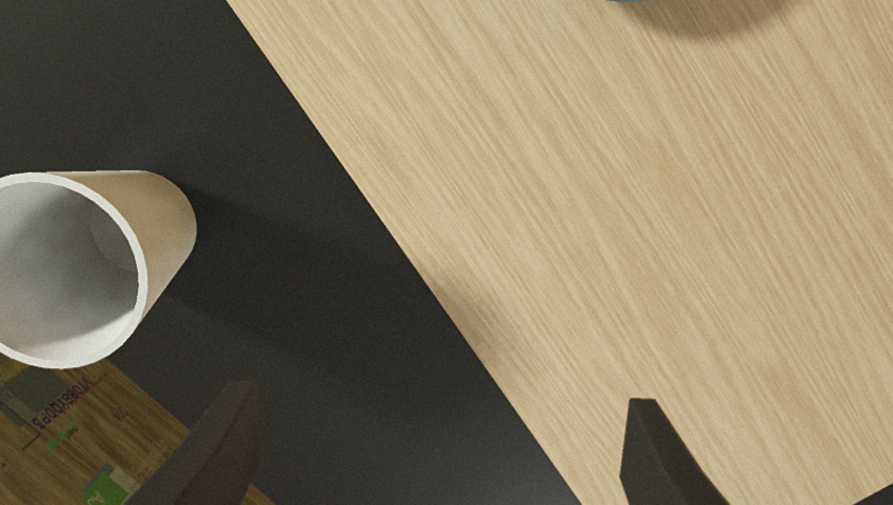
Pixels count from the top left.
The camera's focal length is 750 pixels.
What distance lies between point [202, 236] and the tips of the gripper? 0.211 m
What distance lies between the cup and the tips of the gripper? 0.226 m
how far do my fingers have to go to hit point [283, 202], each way 0.073 m left, 0.006 m up, 0.180 m forward
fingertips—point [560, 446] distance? 0.213 m
